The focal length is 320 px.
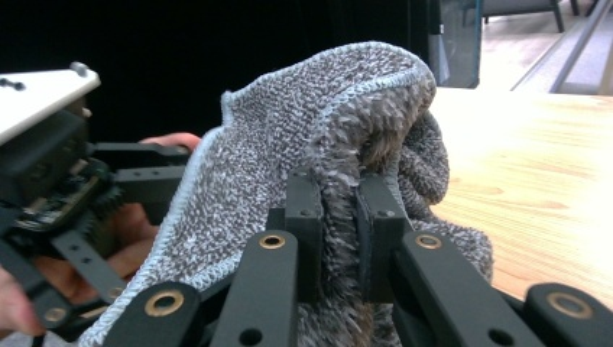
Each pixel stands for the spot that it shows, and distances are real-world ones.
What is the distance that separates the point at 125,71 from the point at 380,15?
1027mm

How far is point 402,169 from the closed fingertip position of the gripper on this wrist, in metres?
0.03

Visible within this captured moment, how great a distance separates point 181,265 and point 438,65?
1.80 m

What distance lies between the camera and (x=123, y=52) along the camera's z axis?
35.13 inches

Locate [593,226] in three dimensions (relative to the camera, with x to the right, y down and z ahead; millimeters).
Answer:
(232, 43, 252)

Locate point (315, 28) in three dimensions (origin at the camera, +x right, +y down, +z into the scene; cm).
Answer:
(4.7, -66.1, 142.9)

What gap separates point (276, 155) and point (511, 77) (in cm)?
241.1

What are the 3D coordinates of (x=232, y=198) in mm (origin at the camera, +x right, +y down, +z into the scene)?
(-27, 10, 117)

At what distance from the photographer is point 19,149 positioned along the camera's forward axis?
139mm

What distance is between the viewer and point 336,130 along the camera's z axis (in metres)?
0.09

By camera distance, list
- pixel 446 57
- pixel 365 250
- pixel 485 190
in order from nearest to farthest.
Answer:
pixel 365 250, pixel 485 190, pixel 446 57

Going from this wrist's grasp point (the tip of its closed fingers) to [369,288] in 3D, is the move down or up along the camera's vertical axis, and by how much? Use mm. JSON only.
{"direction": "down", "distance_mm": 23}

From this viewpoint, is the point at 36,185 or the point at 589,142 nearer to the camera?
the point at 36,185

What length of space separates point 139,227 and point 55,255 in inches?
2.09

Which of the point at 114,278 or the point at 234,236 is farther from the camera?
the point at 114,278

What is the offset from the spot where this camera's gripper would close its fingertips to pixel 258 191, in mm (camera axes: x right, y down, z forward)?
(-27, 0, 6)

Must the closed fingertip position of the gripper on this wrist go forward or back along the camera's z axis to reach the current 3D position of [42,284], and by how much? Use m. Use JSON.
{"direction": "forward", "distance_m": 0.021}

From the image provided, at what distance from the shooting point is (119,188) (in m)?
0.17

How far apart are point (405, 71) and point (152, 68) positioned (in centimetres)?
104.6

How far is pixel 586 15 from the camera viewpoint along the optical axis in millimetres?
2718

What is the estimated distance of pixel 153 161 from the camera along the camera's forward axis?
19.5 centimetres

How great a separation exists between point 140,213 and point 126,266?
33 mm

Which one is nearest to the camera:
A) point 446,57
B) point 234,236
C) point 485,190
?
point 234,236

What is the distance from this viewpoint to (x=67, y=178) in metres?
0.17

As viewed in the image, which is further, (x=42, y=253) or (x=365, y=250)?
(x=42, y=253)

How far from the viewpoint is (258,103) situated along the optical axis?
0.470 feet

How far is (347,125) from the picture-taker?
8.8 centimetres
